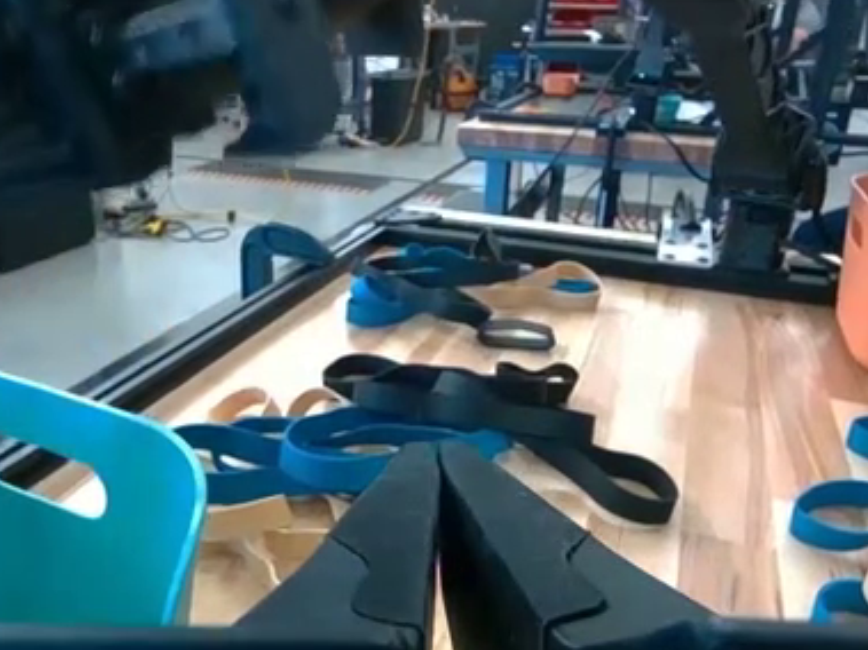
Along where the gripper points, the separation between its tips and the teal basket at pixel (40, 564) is 12.8 cm.
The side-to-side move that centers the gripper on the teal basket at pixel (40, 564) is 13.1 cm to the left.
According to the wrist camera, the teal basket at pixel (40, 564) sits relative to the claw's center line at 10.9 cm down.
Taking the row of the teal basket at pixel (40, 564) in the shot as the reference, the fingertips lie above it.
